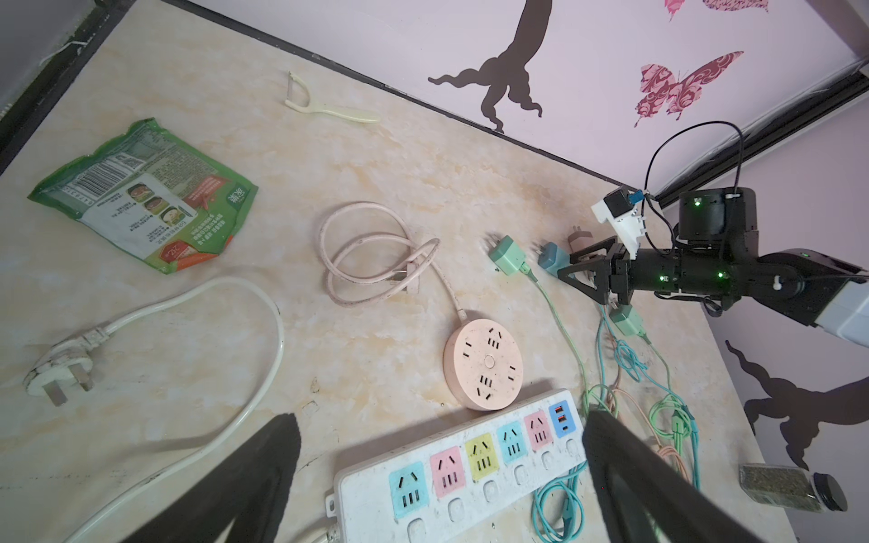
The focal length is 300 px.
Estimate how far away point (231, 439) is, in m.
0.266
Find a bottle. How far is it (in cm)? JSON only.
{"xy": [776, 485], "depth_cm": 48.7}
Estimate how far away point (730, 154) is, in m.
0.740
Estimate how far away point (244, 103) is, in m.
0.404
